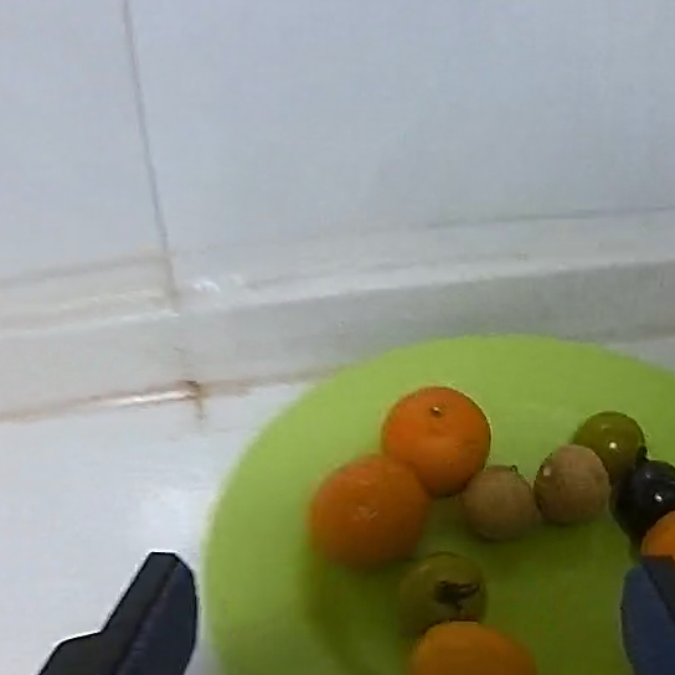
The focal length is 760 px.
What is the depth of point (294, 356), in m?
0.338
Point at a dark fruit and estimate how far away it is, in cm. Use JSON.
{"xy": [655, 488], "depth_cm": 25.6}
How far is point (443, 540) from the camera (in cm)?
26.8
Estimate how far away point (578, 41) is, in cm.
28.4
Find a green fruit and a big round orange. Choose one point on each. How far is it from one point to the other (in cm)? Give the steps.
Green fruit: pixel (442, 588), depth ≈ 22.5 cm
Big round orange: pixel (434, 431), depth ≈ 27.0 cm
Difference in the image plane ≈ 4.5 cm
Depth difference = 27.0 - 22.5 = 4.5 cm
Straight-line distance = √(difference in the image plane² + depth difference²) = √(4.5² + 4.5²) = 6.4 cm
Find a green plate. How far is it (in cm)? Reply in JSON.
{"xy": [304, 633], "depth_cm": 22.9}
